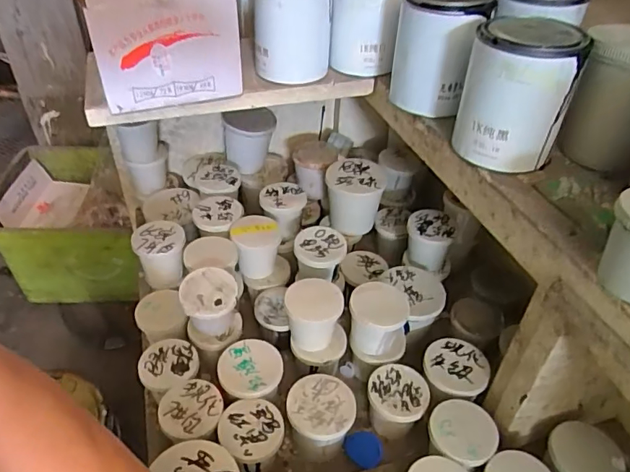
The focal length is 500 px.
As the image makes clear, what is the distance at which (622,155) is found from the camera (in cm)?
52.8

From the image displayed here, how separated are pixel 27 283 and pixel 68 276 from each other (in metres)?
0.11

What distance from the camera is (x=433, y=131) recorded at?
622 millimetres

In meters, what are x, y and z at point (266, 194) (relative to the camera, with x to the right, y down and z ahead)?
(-0.075, -0.064, 0.767)

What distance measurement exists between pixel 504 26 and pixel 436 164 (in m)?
0.17

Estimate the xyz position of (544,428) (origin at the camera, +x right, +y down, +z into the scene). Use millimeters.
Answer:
(265, 223, 588)

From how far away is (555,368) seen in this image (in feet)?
1.65

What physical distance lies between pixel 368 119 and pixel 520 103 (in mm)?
466

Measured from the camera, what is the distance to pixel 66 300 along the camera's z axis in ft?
4.25

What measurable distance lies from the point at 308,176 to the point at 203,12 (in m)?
0.34

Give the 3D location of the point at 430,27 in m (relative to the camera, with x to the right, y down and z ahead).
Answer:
(0.132, -0.240, 0.577)

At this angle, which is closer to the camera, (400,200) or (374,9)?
(374,9)

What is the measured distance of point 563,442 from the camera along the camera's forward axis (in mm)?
562

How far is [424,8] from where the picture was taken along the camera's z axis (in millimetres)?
575

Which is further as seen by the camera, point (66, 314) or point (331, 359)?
point (66, 314)

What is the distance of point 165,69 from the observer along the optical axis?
1.925 ft

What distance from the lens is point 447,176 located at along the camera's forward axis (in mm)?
605

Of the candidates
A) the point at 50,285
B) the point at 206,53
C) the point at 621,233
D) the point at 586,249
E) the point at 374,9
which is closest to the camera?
the point at 621,233

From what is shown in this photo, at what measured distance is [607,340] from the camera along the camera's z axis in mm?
407

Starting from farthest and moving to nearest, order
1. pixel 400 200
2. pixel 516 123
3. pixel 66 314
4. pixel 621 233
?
pixel 66 314, pixel 400 200, pixel 516 123, pixel 621 233

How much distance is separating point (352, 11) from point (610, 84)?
33.3 cm

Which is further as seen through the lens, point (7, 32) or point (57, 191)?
point (57, 191)

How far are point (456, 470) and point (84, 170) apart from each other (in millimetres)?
1223
